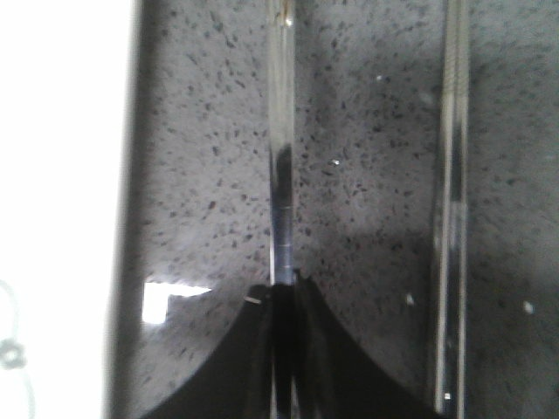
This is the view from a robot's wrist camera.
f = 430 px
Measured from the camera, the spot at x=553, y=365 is 6 in away.
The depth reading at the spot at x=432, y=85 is 6 in.
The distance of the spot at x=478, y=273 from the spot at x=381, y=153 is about 2 in.
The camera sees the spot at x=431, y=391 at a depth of 6 in.
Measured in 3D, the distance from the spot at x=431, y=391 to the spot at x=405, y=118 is 4 in.
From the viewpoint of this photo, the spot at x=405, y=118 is 6 in away.
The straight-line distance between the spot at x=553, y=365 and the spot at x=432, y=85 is 4 in.
